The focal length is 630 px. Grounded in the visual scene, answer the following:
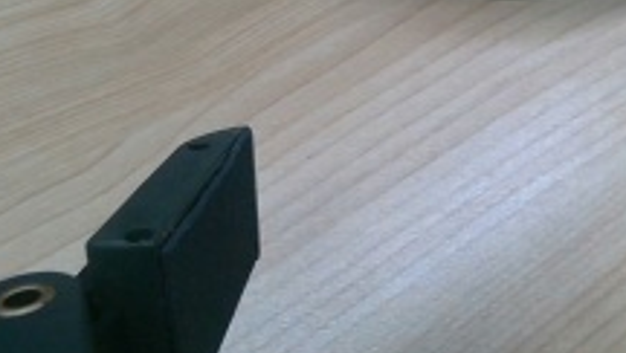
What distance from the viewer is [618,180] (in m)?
0.148

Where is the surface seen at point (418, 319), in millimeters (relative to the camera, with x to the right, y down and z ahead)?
(23, 31, 136)

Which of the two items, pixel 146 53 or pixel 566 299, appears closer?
pixel 566 299

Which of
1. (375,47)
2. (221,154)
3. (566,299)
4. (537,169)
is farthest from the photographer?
(375,47)

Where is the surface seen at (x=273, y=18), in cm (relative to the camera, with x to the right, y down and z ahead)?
(-1.2, -4.9, 19.7)

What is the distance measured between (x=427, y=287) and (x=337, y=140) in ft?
0.156

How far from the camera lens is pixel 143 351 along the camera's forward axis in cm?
7.4

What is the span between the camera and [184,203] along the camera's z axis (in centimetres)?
7.9

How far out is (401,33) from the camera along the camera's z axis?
18.7 centimetres

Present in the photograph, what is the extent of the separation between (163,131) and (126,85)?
0.023 m

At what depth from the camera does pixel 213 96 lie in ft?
0.593

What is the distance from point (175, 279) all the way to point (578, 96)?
5.19 inches

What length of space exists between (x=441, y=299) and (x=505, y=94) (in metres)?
0.064

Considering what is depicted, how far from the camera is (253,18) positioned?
0.198m

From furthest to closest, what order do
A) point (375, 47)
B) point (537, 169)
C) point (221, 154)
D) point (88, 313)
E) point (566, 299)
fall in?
1. point (375, 47)
2. point (537, 169)
3. point (566, 299)
4. point (221, 154)
5. point (88, 313)

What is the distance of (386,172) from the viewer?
0.521ft

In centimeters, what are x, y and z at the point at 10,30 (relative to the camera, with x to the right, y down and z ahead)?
(-9.4, -4.6, 20.6)

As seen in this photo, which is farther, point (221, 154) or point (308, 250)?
point (308, 250)

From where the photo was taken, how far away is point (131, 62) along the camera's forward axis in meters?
0.192

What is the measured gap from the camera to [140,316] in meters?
0.073

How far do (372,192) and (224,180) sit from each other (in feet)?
0.237

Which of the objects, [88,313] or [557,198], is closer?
[88,313]
